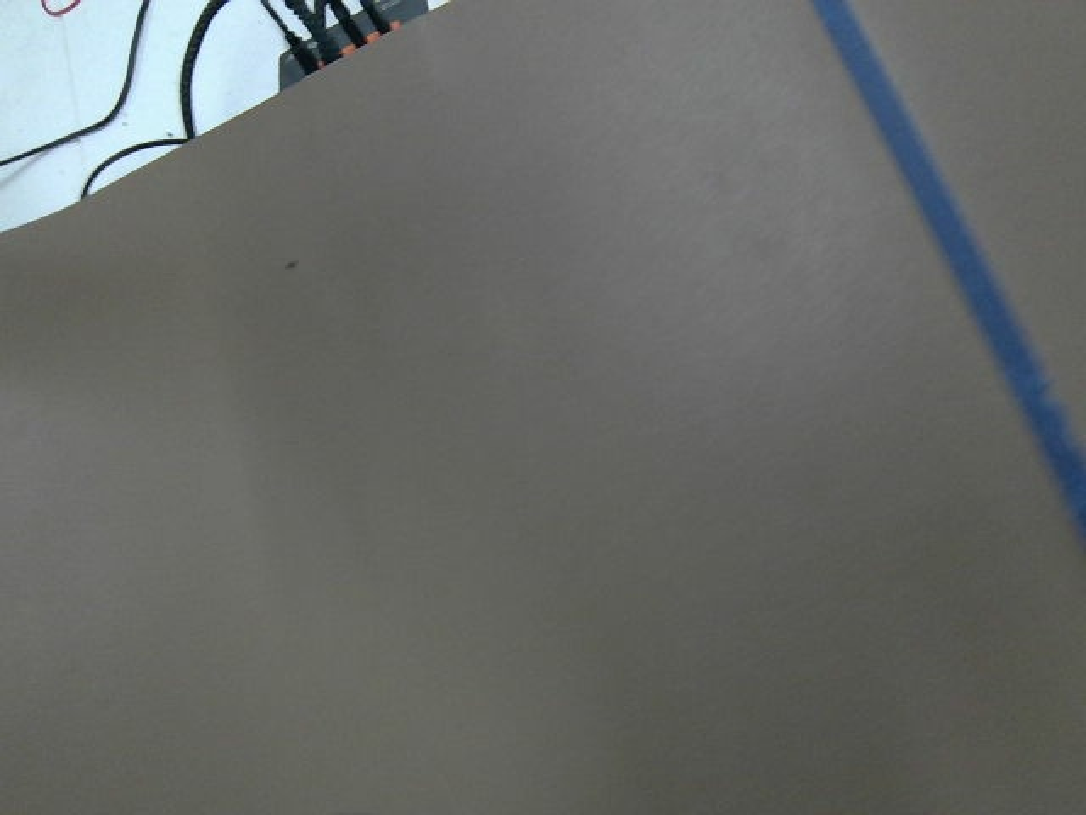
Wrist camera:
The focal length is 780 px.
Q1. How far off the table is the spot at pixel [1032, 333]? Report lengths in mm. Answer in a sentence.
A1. Measured up from the table, the spot at pixel [1032, 333] is at 0 mm.

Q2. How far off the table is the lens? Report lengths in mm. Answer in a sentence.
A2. The lens's height over the table is 249 mm.

